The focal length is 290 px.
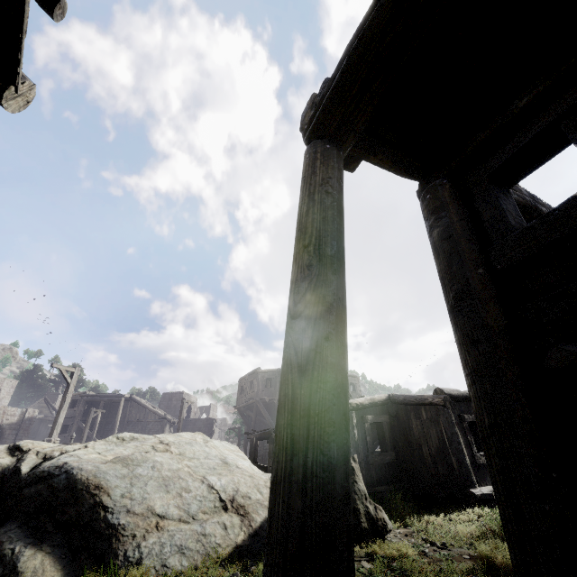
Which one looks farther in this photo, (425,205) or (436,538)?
(436,538)

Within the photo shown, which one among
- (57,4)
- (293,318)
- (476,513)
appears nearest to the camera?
(293,318)

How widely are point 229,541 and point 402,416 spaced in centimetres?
791

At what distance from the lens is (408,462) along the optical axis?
400 inches

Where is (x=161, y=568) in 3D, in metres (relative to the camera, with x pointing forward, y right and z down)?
(4.34, -1.90, 4.21)

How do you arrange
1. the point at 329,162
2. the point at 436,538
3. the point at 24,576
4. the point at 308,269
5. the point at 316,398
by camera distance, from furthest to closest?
the point at 436,538 → the point at 24,576 → the point at 329,162 → the point at 308,269 → the point at 316,398

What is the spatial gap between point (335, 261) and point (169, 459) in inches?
254

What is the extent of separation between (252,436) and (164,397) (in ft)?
144

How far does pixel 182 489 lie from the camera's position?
564 cm

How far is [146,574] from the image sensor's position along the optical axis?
4152 millimetres

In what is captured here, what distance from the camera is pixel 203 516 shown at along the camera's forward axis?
17.6ft

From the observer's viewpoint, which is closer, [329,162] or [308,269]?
[308,269]

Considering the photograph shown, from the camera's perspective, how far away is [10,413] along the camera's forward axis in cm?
3341

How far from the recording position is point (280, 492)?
151 cm

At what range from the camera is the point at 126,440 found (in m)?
7.05

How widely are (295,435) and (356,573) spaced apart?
13.0 feet

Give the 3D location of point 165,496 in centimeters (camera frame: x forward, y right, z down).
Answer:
(530, -226, 382)

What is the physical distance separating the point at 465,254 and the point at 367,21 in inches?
95.5

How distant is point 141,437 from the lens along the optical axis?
730cm

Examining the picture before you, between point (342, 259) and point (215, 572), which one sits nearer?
point (342, 259)

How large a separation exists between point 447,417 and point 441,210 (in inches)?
332

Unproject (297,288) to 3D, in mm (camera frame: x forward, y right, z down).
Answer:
(2139, 63, 3)

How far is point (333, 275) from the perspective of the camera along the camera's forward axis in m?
2.15
